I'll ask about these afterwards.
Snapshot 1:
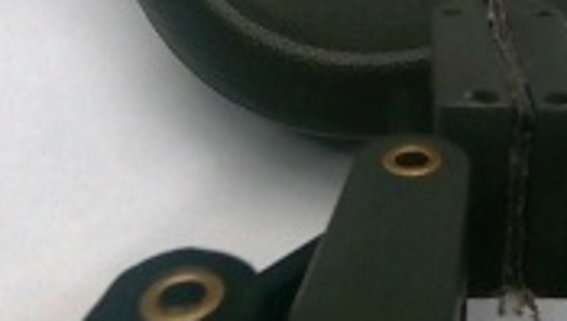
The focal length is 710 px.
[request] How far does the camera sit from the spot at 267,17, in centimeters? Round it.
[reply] roughly 10 centimeters
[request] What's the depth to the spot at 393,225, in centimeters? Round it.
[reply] roughly 7 centimeters
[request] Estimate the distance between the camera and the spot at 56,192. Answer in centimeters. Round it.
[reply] roughly 14 centimeters
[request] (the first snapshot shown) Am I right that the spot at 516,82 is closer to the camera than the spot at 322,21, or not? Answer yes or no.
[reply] yes
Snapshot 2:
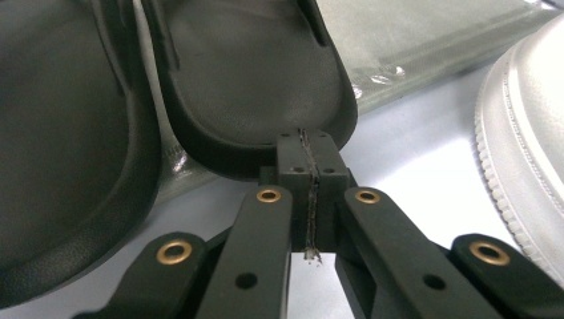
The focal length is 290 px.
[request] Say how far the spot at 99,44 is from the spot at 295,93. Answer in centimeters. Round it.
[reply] roughly 11 centimeters
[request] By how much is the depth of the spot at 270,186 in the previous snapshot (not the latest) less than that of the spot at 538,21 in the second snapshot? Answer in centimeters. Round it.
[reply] 10 centimeters
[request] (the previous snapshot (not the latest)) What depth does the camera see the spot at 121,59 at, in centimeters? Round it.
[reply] roughly 15 centimeters
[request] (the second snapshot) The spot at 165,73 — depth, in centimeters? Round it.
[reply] roughly 13 centimeters
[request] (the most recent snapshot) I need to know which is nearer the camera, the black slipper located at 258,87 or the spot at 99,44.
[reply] the black slipper located at 258,87
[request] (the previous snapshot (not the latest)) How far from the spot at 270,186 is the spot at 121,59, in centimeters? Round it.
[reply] roughly 4 centimeters
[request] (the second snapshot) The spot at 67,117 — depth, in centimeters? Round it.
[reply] roughly 12 centimeters
